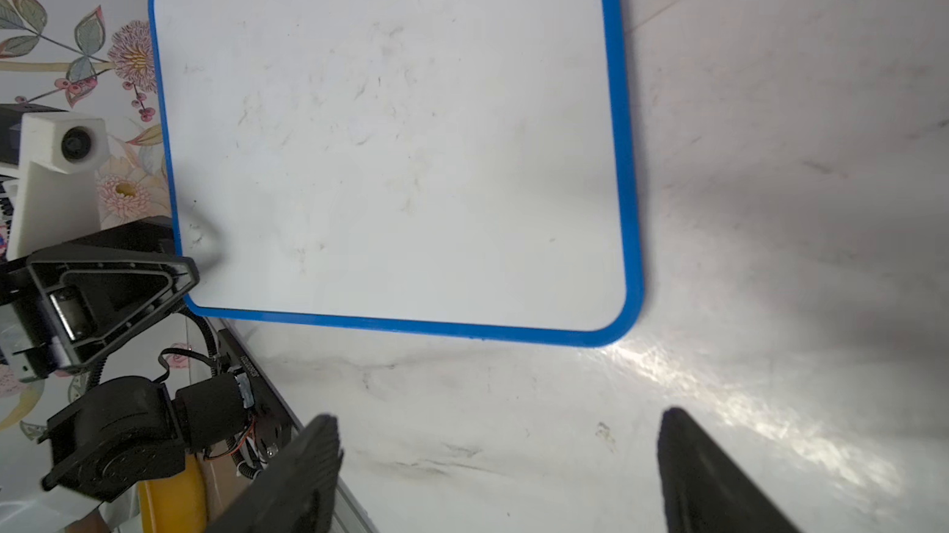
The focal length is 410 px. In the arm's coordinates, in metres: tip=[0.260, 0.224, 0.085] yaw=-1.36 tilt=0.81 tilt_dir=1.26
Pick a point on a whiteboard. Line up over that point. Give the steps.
Whiteboard: pixel (389, 28)
Spot straight below the gripper: (633, 347)
Error right in the image ≈ -0.144 m
Error up in the image ≈ 0.135 m
Image right, in the arm's axes = (cos(yaw), sin(yaw)) = (cos(-1.36), sin(-1.36)) = (0.209, -0.978)
Image up, in the arm's axes = (-sin(yaw), cos(yaw)) = (0.978, 0.209)
Move = error right × image right + error up × image up = -0.144 × (0.209, -0.978) + 0.135 × (0.978, 0.209) = (0.102, 0.169) m
New position = tip + move = (0.260, 0.224) + (0.102, 0.169) = (0.362, 0.393) m
Length of the move = √(0.102² + 0.169²) = 0.197 m
Lined up to begin with (within 0.02 m)? 0.197 ≥ 0.02, so no
